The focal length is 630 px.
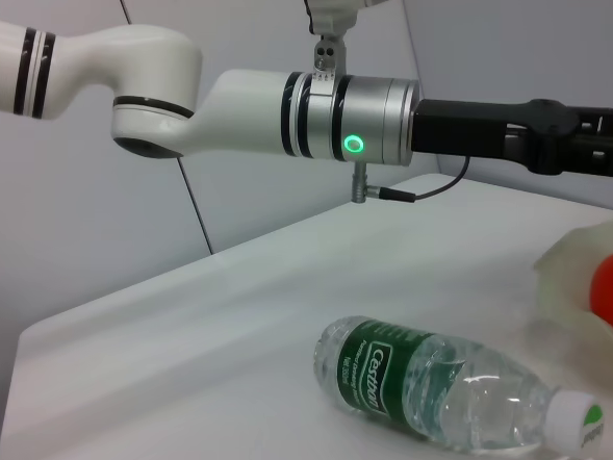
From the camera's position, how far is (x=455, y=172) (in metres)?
0.905

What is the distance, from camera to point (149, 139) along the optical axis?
0.438 metres

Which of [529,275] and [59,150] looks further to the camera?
[59,150]

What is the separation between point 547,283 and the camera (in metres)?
0.431

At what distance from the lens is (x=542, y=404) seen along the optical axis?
32.6 cm

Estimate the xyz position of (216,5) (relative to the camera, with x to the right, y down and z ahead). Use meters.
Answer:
(-0.111, -0.277, 0.782)

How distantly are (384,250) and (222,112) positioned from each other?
0.325m

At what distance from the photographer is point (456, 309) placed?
0.530m

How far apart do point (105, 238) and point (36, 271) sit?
3.55 inches

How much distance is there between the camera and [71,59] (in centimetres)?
42.4

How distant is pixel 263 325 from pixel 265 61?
38.1 centimetres

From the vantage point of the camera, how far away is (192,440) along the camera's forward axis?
0.456 m

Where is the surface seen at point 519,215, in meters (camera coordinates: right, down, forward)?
(0.231, -0.015, 0.684)

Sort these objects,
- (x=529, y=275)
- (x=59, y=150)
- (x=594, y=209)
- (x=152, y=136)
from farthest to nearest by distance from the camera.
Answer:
(x=59, y=150) > (x=594, y=209) > (x=529, y=275) > (x=152, y=136)

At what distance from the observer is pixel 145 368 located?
583 millimetres

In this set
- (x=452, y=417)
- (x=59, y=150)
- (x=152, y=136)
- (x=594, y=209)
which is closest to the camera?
(x=452, y=417)

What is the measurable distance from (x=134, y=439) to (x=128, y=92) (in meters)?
0.255

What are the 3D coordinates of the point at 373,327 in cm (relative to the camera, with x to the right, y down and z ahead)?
(4.3, 6.3, 41.0)

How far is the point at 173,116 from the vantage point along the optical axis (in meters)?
0.440

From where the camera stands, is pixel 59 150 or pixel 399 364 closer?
pixel 399 364

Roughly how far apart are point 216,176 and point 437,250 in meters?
0.336

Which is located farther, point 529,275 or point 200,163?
point 200,163

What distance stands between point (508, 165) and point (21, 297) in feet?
2.049
